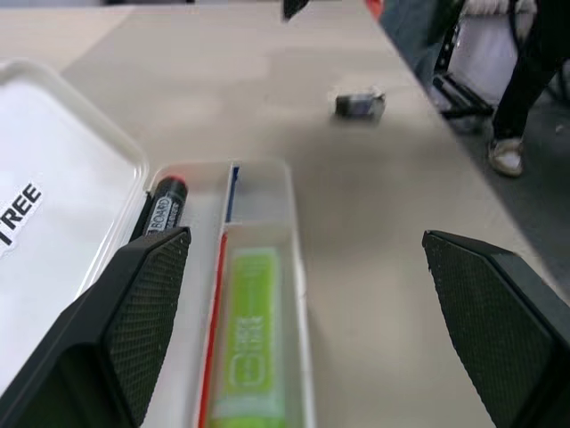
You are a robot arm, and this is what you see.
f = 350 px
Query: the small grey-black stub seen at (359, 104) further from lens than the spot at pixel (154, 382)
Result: Yes
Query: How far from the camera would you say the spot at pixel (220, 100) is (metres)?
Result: The z-distance from the camera to the spot at pixel (220, 100) is 0.315 m.
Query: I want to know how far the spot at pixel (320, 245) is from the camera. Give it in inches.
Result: The spot at pixel (320, 245) sits 7.6 in from the camera.
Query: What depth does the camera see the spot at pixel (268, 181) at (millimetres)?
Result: From the lens, the spot at pixel (268, 181) is about 220 mm away.
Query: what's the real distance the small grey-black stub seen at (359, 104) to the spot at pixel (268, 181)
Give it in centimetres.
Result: The Euclidean distance from the small grey-black stub seen at (359, 104) to the spot at pixel (268, 181) measures 12.1 cm.
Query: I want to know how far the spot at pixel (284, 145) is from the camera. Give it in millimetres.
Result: Looking through the camera, the spot at pixel (284, 145) is about 263 mm away.
